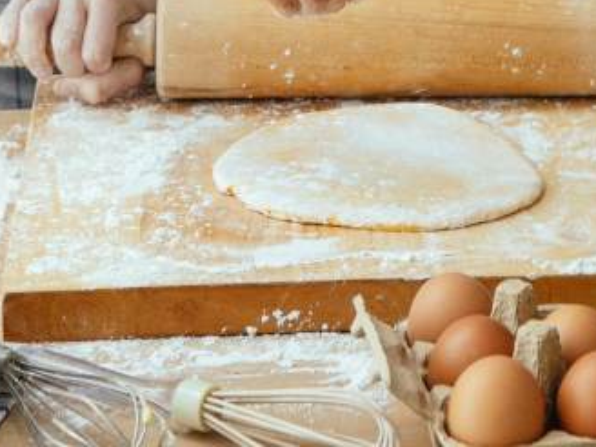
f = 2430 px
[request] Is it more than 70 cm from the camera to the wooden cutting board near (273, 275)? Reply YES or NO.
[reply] YES.
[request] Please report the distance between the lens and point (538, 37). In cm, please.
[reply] The z-distance from the camera to point (538, 37) is 146.5 cm.
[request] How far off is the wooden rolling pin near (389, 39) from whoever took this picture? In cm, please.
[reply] In this image, the depth of the wooden rolling pin near (389, 39) is roughly 146.6 cm.
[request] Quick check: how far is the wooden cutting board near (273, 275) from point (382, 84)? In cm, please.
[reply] Between the wooden cutting board near (273, 275) and point (382, 84), the distance is 26.6 cm.
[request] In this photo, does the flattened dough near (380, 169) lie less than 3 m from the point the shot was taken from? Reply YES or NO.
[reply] YES.
